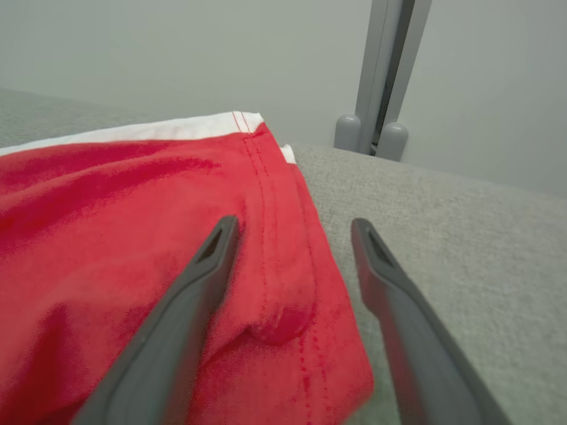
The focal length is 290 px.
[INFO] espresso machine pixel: not in frame
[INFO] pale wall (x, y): (157, 54)
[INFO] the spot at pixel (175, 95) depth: 53.0 centimeters
